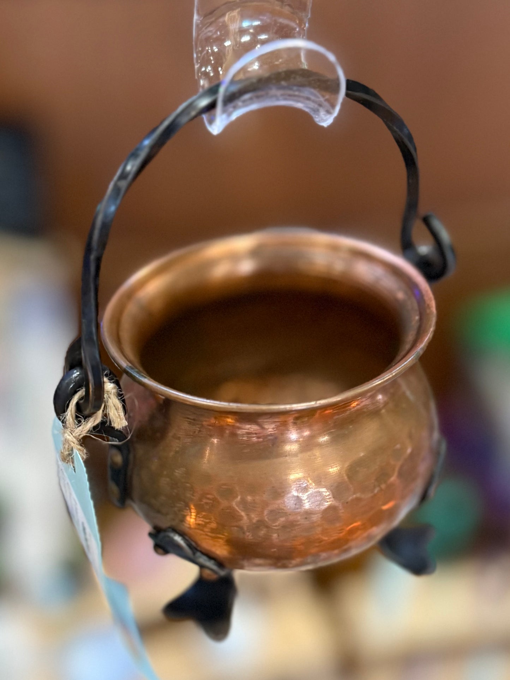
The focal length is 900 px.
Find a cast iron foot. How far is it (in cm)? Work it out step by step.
Position in the image: (203, 590)
Edges: (169, 529), (225, 636)
Apparent size = √((225 - 169)² + (636 - 529)²) = 121 px
True size ≈ 4.3 cm
Depth = focal length × true size / apparent size = 900 × 4.3 / 121 = 32.0 cm
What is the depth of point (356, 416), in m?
0.26
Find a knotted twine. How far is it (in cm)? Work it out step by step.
Position in the image: (90, 423)
Edges: (60, 450), (118, 392)
Apparent size = √((118 - 60)² + (450 - 392)²) = 82 px
True size ≈ 2.2 cm
Depth = focal length × true size / apparent size = 900 × 2.2 / 82 = 24.1 cm
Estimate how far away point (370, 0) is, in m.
0.39
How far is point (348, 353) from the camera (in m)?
0.32
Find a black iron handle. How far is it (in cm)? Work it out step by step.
Position in the image: (150, 148)
Edges: (82, 276), (408, 135)
Apparent size = √((408 - 82)² + (276 - 135)²) = 355 px
True size ≈ 9.3 cm
Depth = focal length × true size / apparent size = 900 × 9.3 / 355 = 23.6 cm
